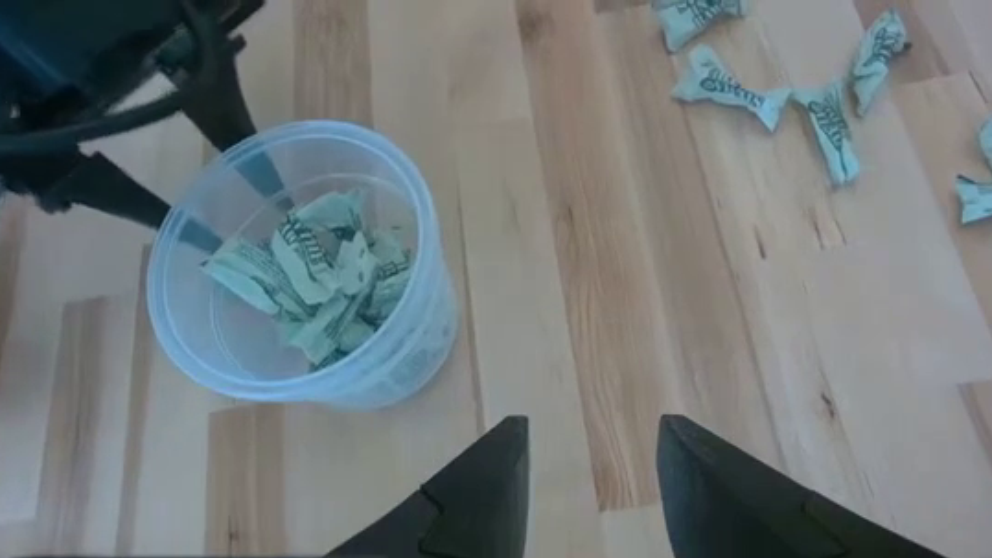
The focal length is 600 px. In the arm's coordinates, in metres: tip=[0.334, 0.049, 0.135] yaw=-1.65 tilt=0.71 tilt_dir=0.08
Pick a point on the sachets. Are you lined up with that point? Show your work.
Sachets: pixel (812, 111)
Going straight down, the gripper lands at: (608, 498)
Gap right in the image ≈ 0.104 m
Gap up in the image ≈ 0.178 m
Image right, in the arm's axes = (cos(yaw), sin(yaw)) = (cos(-1.65), sin(-1.65)) = (-0.079, -0.997)
Image up, in the arm's axes = (-sin(yaw), cos(yaw)) = (0.997, -0.079)
Move = gap right × image right + gap up × image up = 0.104 × (-0.079, -0.997) + 0.178 × (0.997, -0.079) = (0.169, -0.118) m
New position = tip + move = (0.334, 0.049) + (0.169, -0.118) = (0.503, -0.069) m
Length of the move = √(0.169² + (-0.118)²) = 0.206 m
Lined up (within 0.02 m)? 0.206 ≥ 0.02, so no
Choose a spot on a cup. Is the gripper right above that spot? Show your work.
Cup: pixel (297, 267)
Going straight down, the gripper lands at: (608, 498)
Gap right in the image ≈ -0.116 m
Gap up in the image ≈ 0.082 m
Image right, in the arm's axes = (cos(yaw), sin(yaw)) = (cos(-1.65), sin(-1.65)) = (-0.079, -0.997)
Image up, in the arm's axes = (-sin(yaw), cos(yaw)) = (0.997, -0.079)
Move = gap right × image right + gap up × image up = -0.116 × (-0.079, -0.997) + 0.082 × (0.997, -0.079) = (0.091, 0.109) m
New position = tip + move = (0.334, 0.049) + (0.091, 0.109) = (0.425, 0.158) m
Length of the move = √(0.091² + 0.109²) = 0.142 m
Lined up (within 0.02 m)? 0.142 ≥ 0.02, so no
